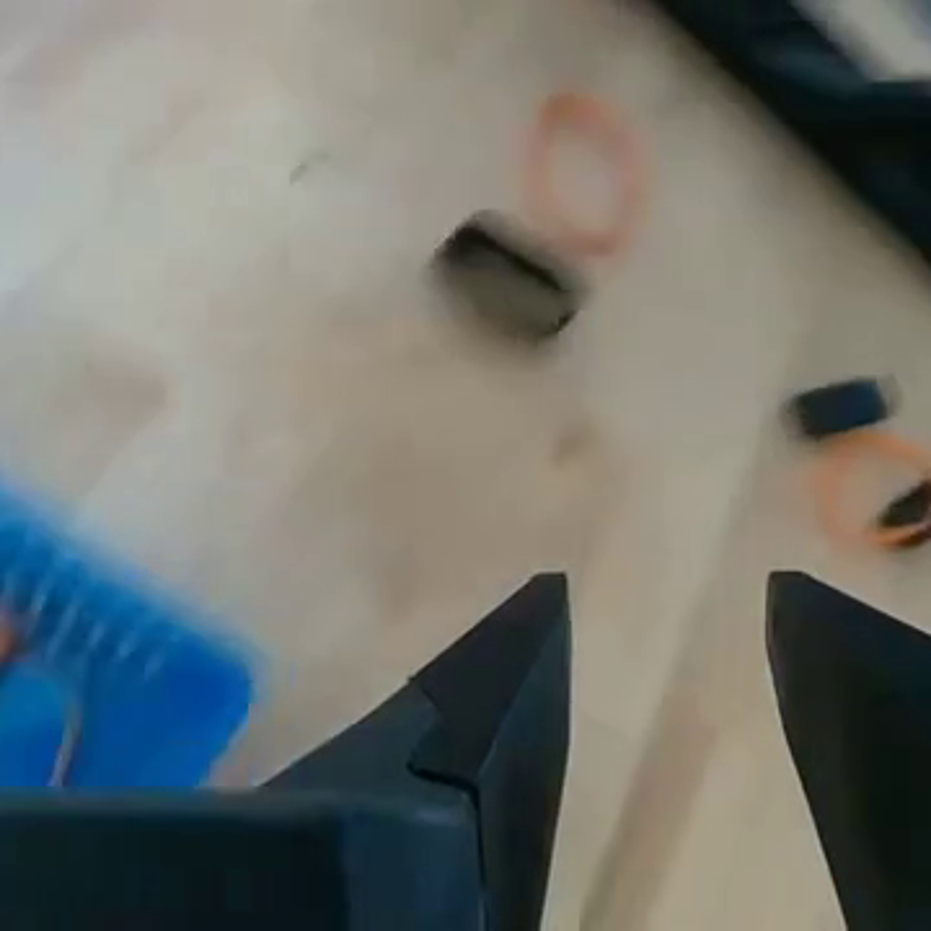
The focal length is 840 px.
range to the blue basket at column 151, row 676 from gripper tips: 5.9 inches.
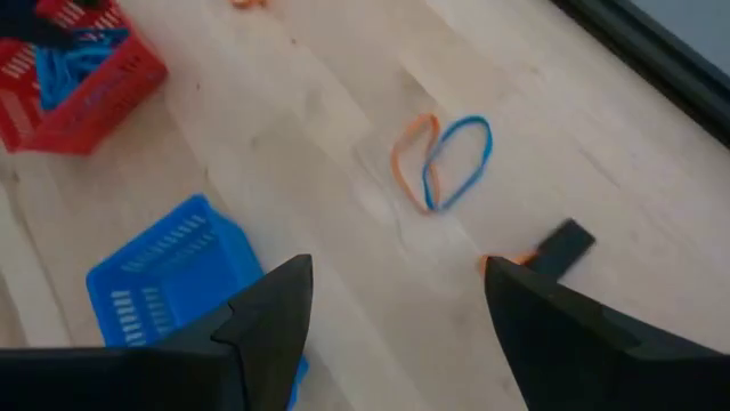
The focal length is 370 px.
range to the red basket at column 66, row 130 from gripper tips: 14.3 inches.
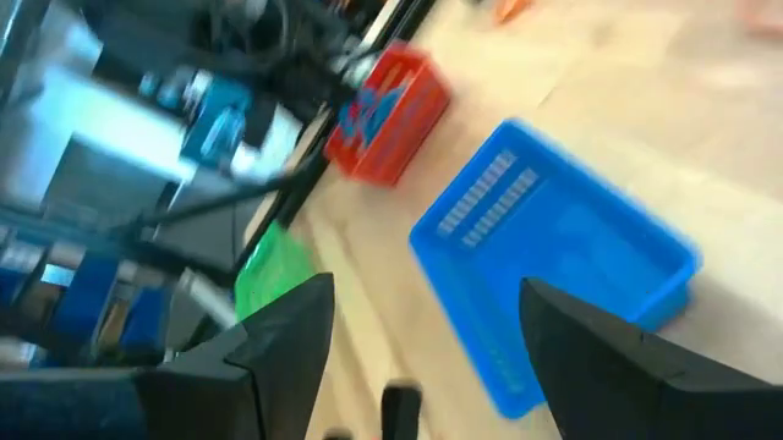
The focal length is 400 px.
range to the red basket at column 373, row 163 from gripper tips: 12.8 inches.
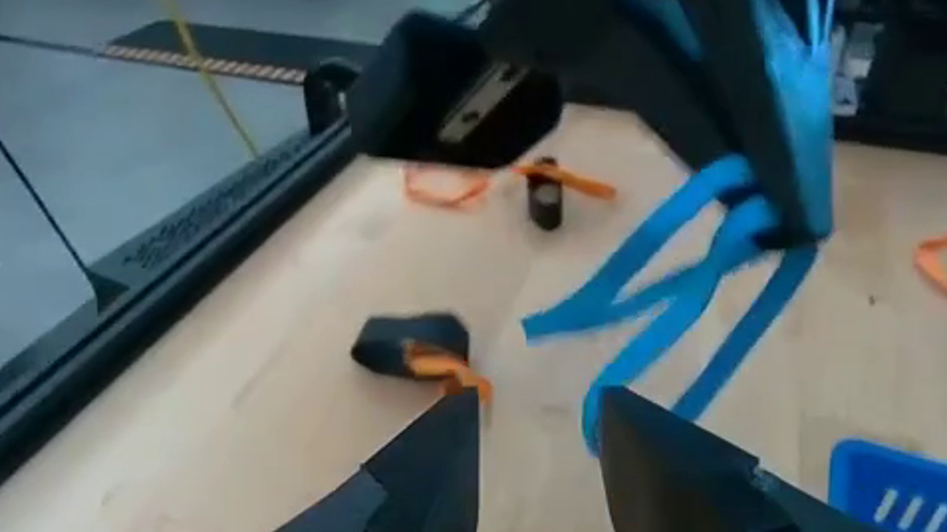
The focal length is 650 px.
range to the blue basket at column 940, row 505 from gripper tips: 6.2 inches.
